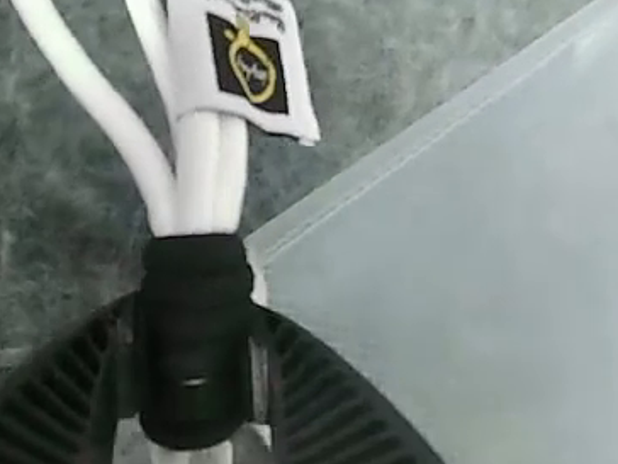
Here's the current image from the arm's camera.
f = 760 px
Are the camera and the point at (72, 4) separated by more than 20 centimeters? Return a boolean. False
Tell me the distance from the camera to the point at (410, 232). Answer in centimetres. Answer in a sentence. In this image, the depth of the point at (410, 232) is roughly 15.9 centimeters.
So how far away from us is the point at (114, 218) in this picture? Answer in centimetres. Answer in a sentence. The distance from the camera to the point at (114, 218) is 14.8 centimeters.
How distant is the point at (449, 225) from the point at (428, 203)? Answer in centimetres. Answer in a sentence. The point at (449, 225) lies at a distance from the point at (428, 203) of about 0.6 centimeters.
How far is the point at (87, 50) from me, looking through this camera? Answer in centimetres. Answer in a sentence. Measured from the camera, the point at (87, 50) is 14.4 centimeters away.
So how far away from us is the point at (428, 203) in this picture? Answer in centimetres. Answer in a sentence. From the lens, the point at (428, 203) is about 15.9 centimeters away.
